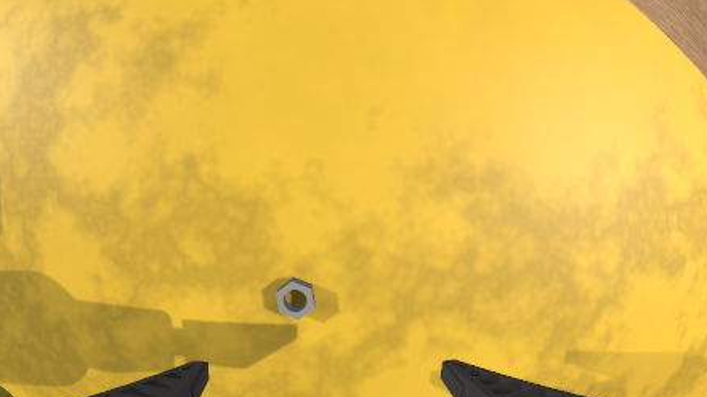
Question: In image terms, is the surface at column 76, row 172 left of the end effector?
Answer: Yes

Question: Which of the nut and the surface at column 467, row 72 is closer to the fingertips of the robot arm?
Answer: The nut

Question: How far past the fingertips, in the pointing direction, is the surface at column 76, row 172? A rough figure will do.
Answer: 86 mm

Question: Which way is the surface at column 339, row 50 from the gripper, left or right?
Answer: Right

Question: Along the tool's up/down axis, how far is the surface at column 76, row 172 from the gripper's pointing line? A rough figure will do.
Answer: Up by 79 mm

